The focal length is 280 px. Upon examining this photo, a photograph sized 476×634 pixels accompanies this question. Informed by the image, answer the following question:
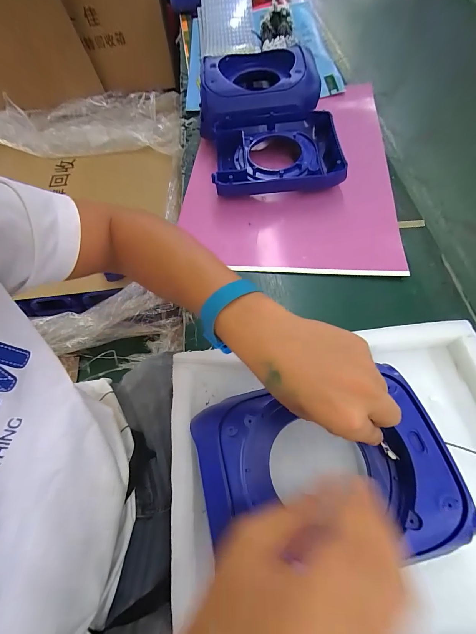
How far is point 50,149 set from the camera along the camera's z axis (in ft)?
4.57

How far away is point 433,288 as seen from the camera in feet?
1.36

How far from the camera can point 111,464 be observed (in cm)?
34.2

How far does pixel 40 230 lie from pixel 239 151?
1.336 feet

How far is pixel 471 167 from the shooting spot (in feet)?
3.81

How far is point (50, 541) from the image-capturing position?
277 mm

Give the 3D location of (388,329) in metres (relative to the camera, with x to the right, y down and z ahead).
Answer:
(0.180, 0.014, 0.345)

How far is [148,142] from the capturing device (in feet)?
4.19

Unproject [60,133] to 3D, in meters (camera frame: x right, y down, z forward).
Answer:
(-0.867, -0.897, 1.364)

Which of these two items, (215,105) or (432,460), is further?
(215,105)

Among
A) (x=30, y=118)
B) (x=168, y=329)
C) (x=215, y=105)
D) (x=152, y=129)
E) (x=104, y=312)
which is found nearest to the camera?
(x=215, y=105)

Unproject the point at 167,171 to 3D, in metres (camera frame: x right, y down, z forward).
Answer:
(-0.325, -0.670, 1.300)

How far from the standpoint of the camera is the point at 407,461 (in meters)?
0.26

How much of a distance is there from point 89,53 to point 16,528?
6.270 feet

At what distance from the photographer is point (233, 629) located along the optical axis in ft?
0.53

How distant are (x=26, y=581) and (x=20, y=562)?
1.8 centimetres

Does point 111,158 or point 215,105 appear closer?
point 215,105

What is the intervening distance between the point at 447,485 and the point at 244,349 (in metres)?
0.21

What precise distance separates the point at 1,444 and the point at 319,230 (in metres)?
0.49

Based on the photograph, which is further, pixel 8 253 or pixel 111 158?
pixel 111 158

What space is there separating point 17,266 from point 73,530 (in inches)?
10.99

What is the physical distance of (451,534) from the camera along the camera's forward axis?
231 millimetres

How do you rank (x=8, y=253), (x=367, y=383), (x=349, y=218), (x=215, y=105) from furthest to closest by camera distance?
1. (x=215, y=105)
2. (x=349, y=218)
3. (x=8, y=253)
4. (x=367, y=383)
